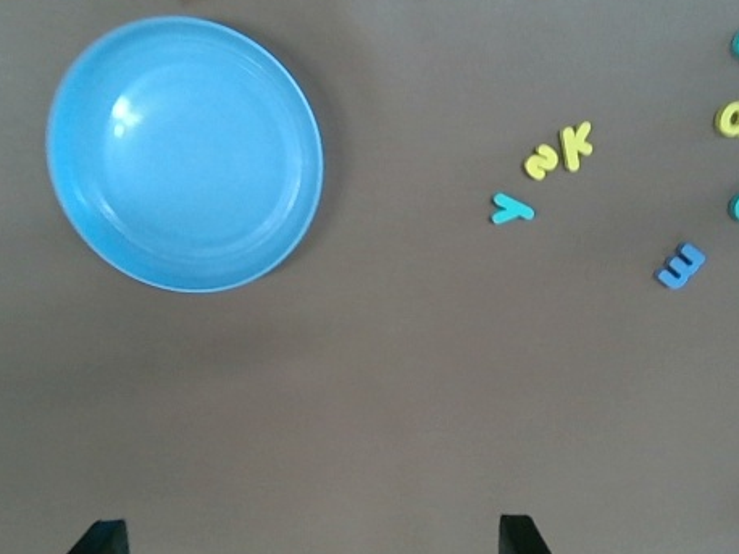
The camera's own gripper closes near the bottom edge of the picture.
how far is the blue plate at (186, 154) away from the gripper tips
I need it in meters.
approx. 0.368 meters
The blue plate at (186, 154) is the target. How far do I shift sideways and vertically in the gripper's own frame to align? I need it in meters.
left 0.119 meters; up 0.139 meters
